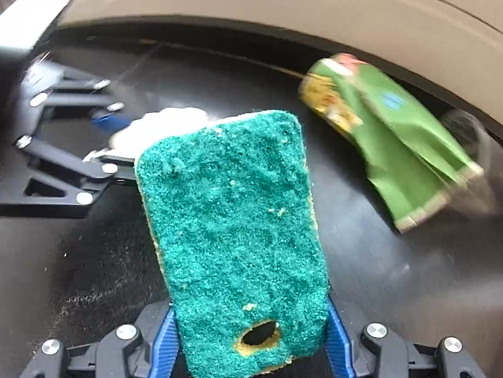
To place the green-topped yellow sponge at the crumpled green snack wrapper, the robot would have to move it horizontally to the right in the image.
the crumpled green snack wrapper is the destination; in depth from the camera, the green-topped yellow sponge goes farther
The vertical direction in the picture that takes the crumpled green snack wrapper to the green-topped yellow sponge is down.
